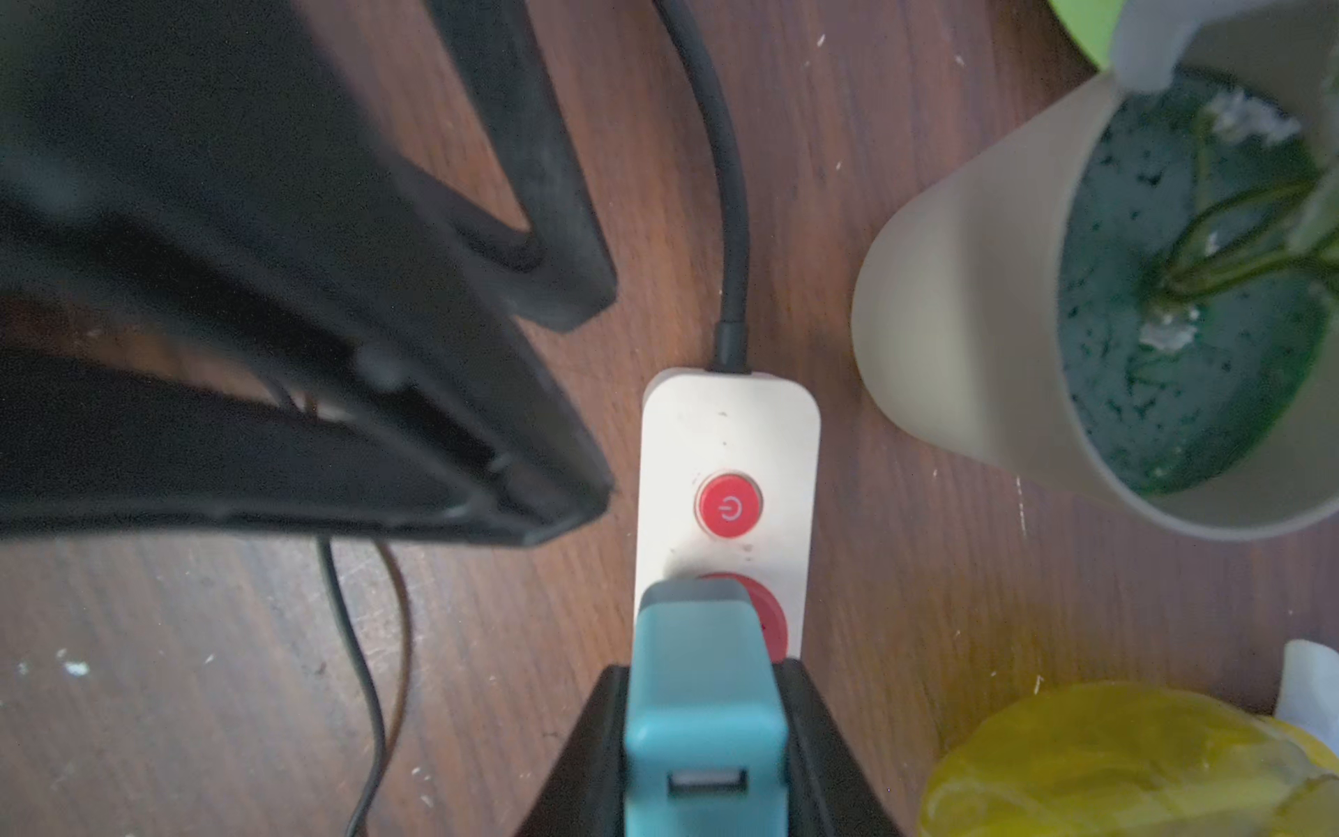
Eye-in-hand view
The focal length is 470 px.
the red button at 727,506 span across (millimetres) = 17
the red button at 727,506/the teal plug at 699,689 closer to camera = teal plug
